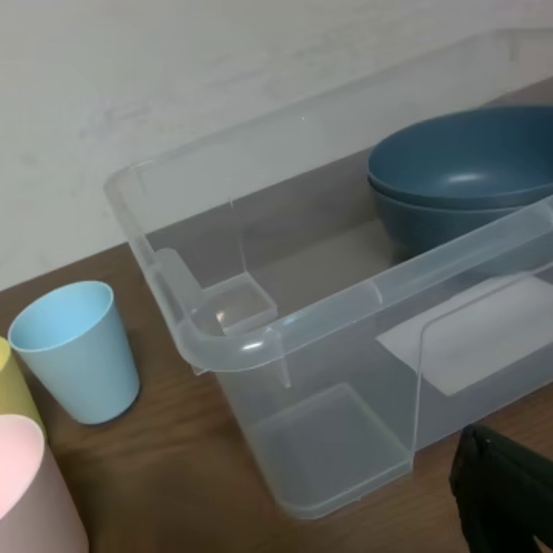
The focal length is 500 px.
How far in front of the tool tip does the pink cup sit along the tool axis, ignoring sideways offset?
78 mm
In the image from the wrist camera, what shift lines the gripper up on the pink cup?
left: 77 mm, down: 120 mm
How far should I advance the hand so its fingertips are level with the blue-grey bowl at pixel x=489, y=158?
367 mm
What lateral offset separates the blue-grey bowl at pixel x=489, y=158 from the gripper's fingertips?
right: 250 mm
